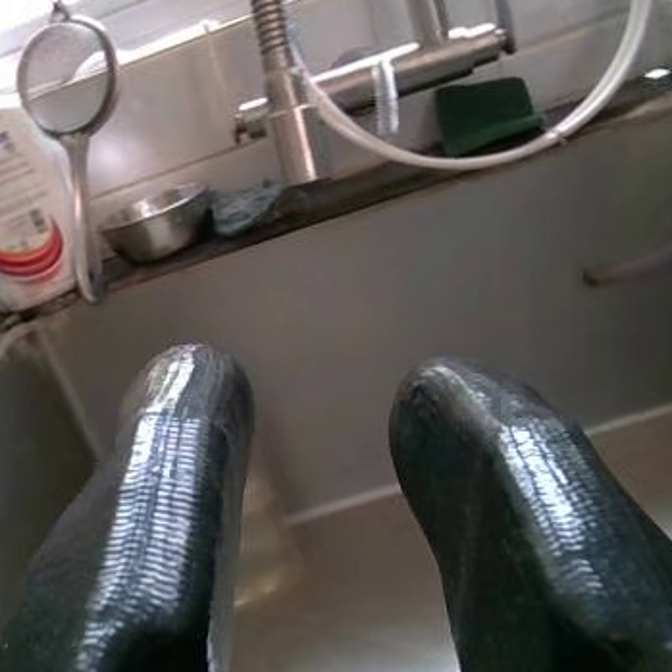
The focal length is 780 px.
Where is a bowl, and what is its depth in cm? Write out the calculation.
Position in the image: (160, 224)
Endpoints: (115, 247), (208, 201)
Apparent span = √((208 - 115)² + (247 - 201)²) = 104 px
Physical span ≈ 6.9 cm
Depth = focal length · physical span / apparent span = 780 · 6.9 / 104 = 51.8 cm
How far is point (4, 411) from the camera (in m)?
0.457
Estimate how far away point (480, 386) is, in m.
0.084
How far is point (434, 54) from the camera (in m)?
0.481
